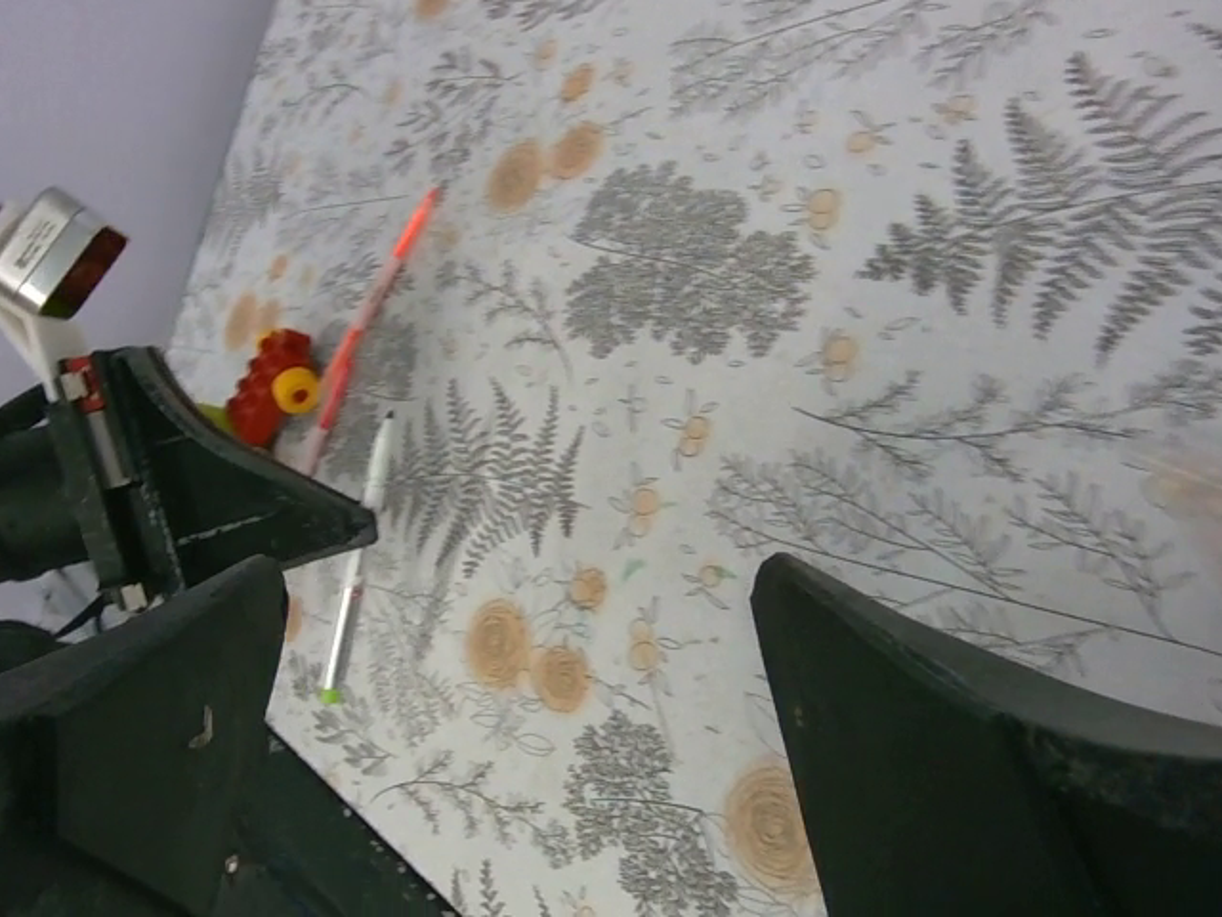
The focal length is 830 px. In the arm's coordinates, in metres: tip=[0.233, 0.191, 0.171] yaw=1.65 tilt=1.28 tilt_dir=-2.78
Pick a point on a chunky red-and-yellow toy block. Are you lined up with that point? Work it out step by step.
Chunky red-and-yellow toy block: pixel (277, 383)
Spot straight below the gripper: (876, 631)
Offset right in the image ≈ -0.326 m
Offset up in the image ≈ 0.171 m
Image right, in the arm's axes = (cos(yaw), sin(yaw)) = (cos(1.65), sin(1.65)) = (-0.079, 0.997)
Image up, in the arm's axes = (-sin(yaw), cos(yaw)) = (-0.997, -0.079)
Move = offset right · image right + offset up · image up = -0.326 · (-0.079, 0.997) + 0.171 · (-0.997, -0.079) = (-0.145, -0.339) m
Target = tip + move = (0.233, 0.191) + (-0.145, -0.339) = (0.088, -0.148) m
Distance to move = √((-0.145)² + (-0.339)²) = 0.369 m
Lined up (within 0.02 m)? 0.369 ≥ 0.02, so no
